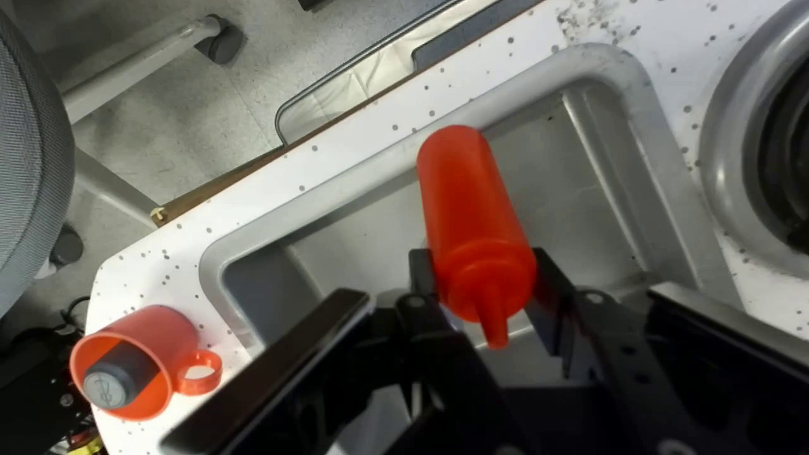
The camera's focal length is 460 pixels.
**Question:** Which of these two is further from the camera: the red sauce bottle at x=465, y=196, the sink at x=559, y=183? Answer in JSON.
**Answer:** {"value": "sink"}

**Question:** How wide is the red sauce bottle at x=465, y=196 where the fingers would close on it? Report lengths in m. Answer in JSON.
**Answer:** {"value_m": 0.032}

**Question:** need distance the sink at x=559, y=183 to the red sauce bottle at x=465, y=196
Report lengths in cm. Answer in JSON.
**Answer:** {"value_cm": 14.3}

